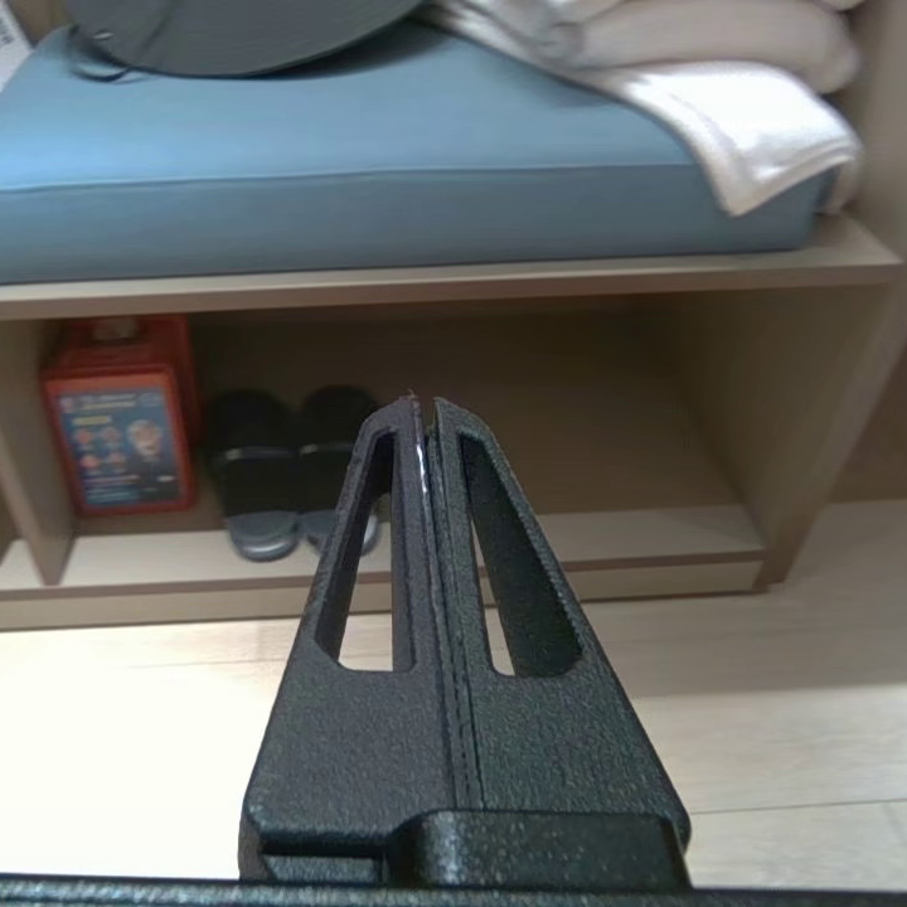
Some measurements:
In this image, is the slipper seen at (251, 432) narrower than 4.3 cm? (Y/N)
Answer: N.
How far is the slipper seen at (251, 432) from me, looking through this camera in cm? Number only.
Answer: 101.3
